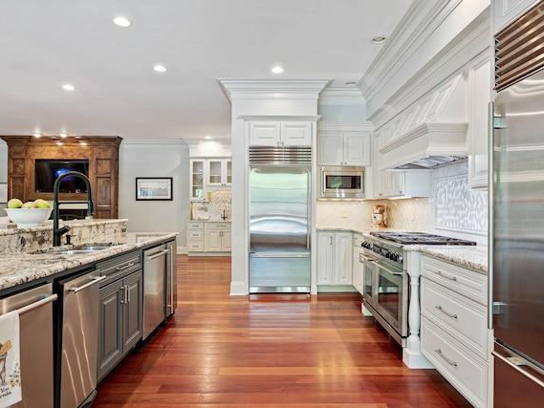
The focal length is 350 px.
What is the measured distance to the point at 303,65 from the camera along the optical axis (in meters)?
4.07

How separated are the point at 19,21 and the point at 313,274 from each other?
13.5 ft

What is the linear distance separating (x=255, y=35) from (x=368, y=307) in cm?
296

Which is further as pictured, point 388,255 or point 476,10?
point 388,255

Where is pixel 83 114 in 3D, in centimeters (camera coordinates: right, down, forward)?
(-336, -161, 631)

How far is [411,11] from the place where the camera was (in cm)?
291

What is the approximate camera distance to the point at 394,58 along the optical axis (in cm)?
361

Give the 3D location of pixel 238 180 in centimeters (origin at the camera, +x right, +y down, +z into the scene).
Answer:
(-45, -32, 470)

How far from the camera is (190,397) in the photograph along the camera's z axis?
2.23 meters

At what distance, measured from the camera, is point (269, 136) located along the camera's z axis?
15.3ft

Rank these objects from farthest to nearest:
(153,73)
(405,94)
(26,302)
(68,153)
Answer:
1. (68,153)
2. (153,73)
3. (405,94)
4. (26,302)

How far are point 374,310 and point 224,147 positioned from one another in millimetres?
6036

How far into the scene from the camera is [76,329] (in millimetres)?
1826

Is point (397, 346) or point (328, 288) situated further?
point (328, 288)

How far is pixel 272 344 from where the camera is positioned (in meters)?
3.05

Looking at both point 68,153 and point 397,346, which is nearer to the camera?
point 397,346

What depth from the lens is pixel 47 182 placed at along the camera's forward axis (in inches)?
335

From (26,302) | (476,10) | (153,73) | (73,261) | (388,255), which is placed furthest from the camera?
(153,73)

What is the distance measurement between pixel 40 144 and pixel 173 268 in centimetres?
680

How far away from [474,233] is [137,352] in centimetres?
296

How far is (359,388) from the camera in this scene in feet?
7.58

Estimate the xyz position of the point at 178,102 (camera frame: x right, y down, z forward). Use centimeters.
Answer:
(-148, -161, 557)

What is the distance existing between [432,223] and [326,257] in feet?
4.93
